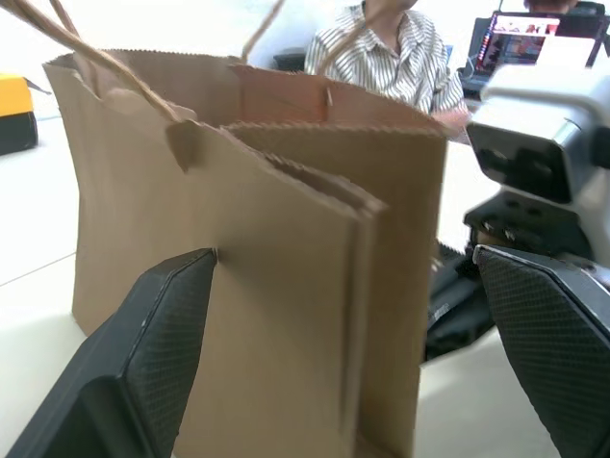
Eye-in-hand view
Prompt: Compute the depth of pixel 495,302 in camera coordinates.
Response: approximately 3.6 in

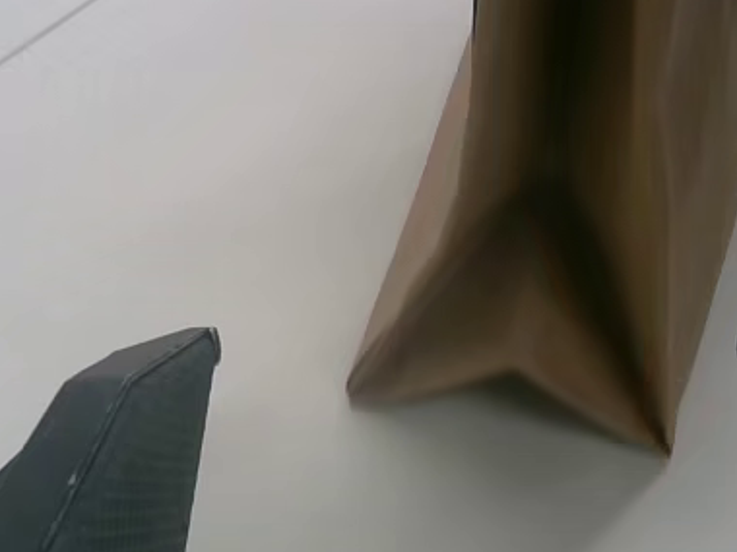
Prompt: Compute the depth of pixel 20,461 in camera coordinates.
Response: approximately 2.6 in

